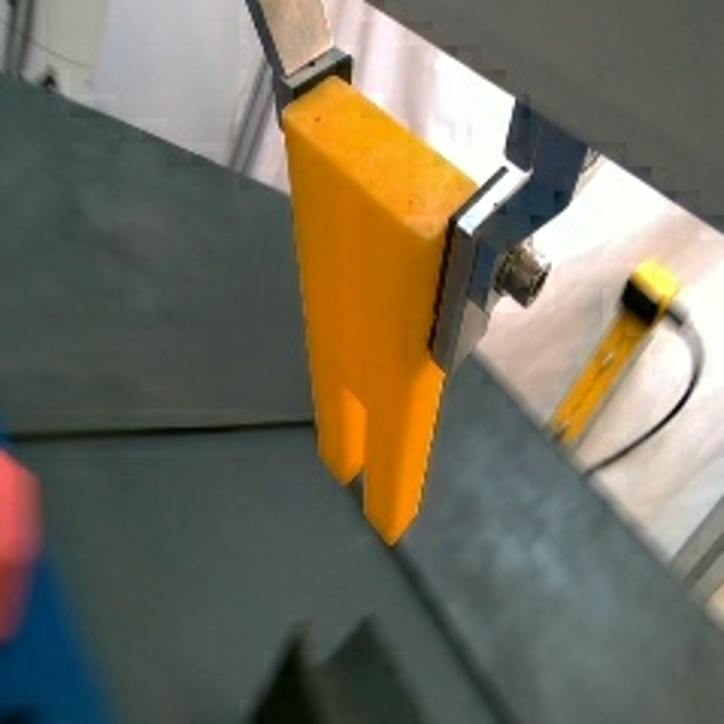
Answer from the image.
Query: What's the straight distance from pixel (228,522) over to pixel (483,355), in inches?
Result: 16.1 inches.
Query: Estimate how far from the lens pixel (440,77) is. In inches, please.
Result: 29.8 inches.
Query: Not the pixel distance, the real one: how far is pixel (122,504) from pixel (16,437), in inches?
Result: 3.3 inches.
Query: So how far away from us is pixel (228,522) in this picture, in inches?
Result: 16.1 inches.
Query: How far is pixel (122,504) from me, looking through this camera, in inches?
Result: 14.2 inches.
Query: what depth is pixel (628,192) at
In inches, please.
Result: 23.2 inches.
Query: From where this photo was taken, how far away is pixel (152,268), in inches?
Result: 16.8 inches.
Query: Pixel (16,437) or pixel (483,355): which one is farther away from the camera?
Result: Pixel (483,355).
